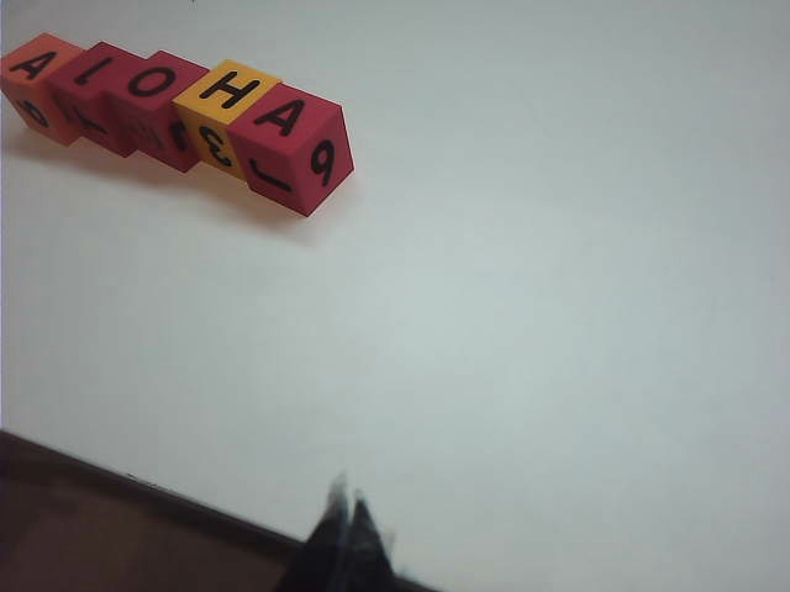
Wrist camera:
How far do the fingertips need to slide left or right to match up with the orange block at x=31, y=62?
left 25.7 cm

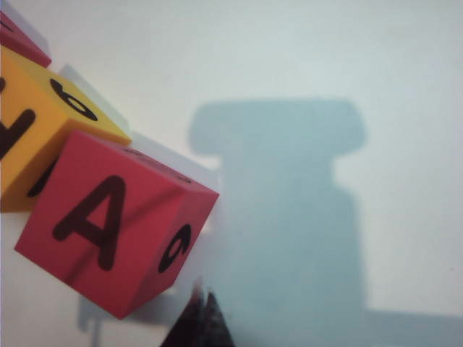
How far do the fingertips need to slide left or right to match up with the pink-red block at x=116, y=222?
left 3.3 cm

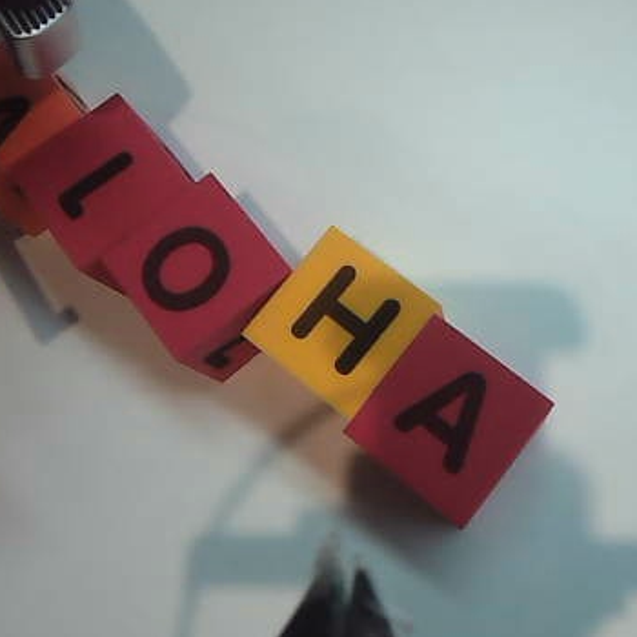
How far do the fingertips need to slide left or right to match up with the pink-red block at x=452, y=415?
right 1.5 cm

